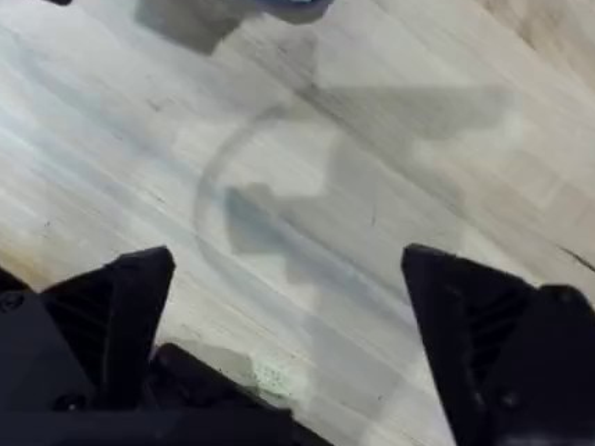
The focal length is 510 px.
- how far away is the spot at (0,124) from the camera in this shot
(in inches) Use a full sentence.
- The distance from the camera to the spot at (0,124) is 16.1 inches.
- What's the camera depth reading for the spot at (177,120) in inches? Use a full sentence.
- The camera is separated from the spot at (177,120) by 16.2 inches.
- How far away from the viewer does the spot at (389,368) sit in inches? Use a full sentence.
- From where the picture was taken, the spot at (389,368) is about 18.5 inches away.
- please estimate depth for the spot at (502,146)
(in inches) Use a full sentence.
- From the lens, the spot at (502,146) is about 16.5 inches away.
